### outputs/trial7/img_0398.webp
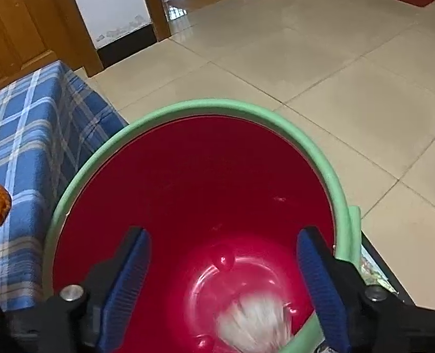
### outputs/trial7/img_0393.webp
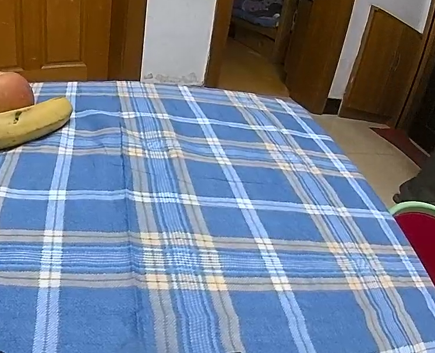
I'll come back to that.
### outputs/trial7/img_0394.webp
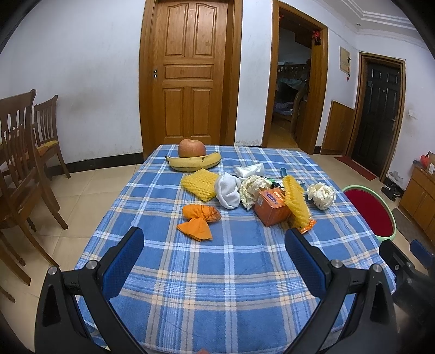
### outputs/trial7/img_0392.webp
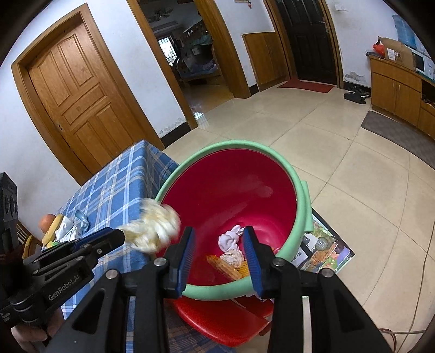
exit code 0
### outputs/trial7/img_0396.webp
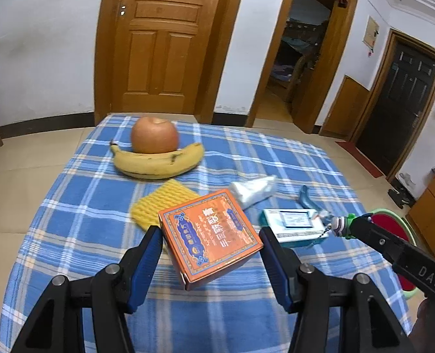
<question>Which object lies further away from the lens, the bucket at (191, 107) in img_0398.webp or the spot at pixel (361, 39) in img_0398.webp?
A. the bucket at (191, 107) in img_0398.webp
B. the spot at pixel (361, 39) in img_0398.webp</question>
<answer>B.</answer>
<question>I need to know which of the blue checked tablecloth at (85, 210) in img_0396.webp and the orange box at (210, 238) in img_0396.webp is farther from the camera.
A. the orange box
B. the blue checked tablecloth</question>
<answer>B.</answer>
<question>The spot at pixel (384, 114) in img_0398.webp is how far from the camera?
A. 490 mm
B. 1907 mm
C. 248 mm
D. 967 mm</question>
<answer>D.</answer>
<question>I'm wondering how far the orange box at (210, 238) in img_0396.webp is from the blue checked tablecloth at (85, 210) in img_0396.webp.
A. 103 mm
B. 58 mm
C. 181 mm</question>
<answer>C.</answer>
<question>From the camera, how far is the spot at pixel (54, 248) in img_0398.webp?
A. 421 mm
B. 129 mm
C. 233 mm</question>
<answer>C.</answer>
